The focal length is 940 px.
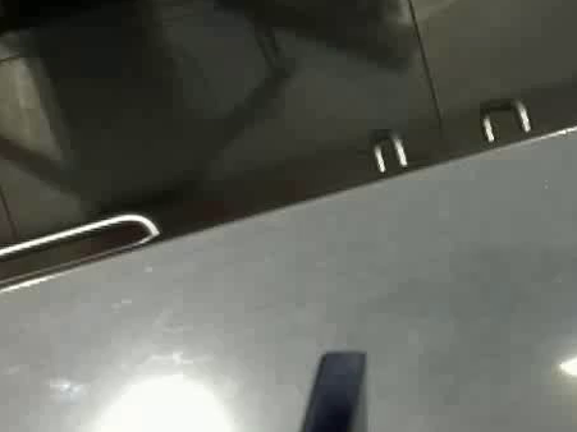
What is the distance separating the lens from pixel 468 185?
1.465ft

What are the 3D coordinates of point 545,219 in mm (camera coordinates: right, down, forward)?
(126, 1, 448)

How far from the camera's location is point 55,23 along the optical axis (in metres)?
1.33

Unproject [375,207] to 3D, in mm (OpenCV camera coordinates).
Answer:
(41, -4, 445)

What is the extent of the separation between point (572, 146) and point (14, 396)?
0.28 metres

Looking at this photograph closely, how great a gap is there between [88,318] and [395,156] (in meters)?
0.97

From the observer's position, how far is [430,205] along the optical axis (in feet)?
1.46

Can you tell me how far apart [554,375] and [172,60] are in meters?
0.98

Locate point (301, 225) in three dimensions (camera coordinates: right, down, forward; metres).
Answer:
(0.007, 0.005, 0.444)

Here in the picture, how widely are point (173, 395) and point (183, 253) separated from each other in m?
0.07

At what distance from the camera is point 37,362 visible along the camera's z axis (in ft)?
1.45

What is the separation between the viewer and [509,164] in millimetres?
447

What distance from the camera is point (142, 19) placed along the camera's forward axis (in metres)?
1.34

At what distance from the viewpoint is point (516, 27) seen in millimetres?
1362

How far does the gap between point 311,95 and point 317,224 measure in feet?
3.04

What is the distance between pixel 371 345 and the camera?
0.45m

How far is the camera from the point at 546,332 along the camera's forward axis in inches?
17.74

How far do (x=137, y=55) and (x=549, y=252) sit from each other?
0.98m
